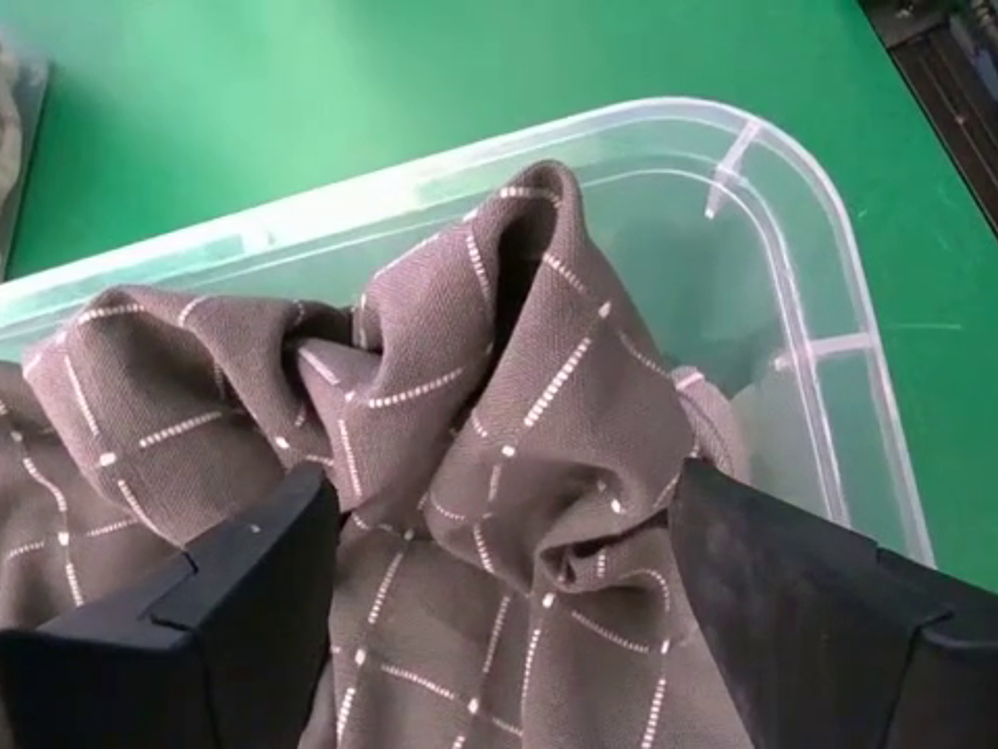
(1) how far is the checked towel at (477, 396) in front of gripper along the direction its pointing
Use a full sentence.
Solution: The forward offset of the checked towel at (477, 396) from the gripper's fingertips along the approach axis is 3.3 cm.
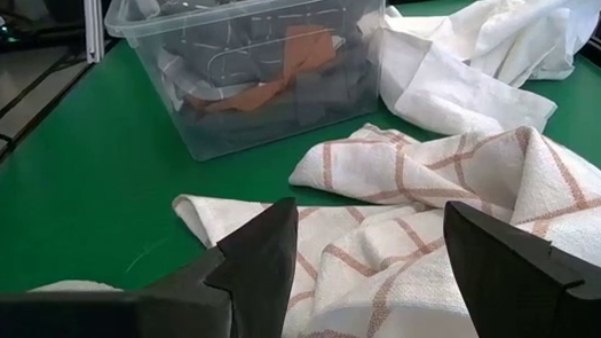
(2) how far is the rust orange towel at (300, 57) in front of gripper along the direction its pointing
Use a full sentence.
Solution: The forward offset of the rust orange towel at (300, 57) from the gripper's fingertips along the approach axis is 26.0 cm.
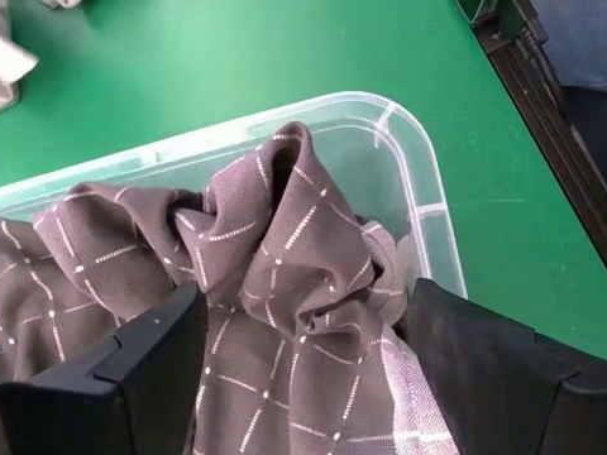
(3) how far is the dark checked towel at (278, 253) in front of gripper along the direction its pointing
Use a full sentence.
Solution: The forward offset of the dark checked towel at (278, 253) from the gripper's fingertips along the approach axis is 5.1 cm.
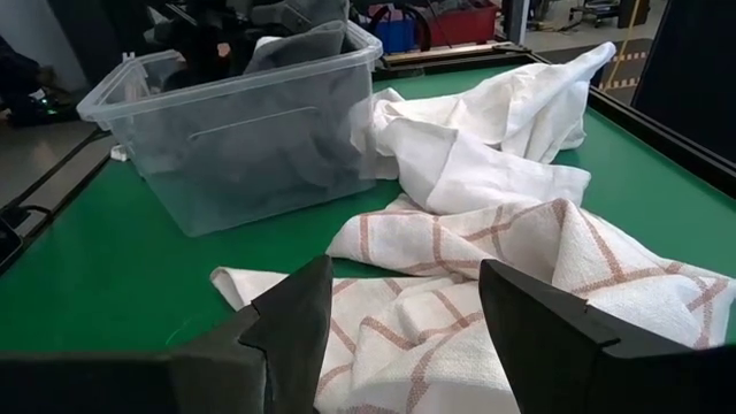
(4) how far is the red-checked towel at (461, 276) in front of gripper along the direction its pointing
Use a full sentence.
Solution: The forward offset of the red-checked towel at (461, 276) from the gripper's fingertips along the approach axis is 15.2 cm.
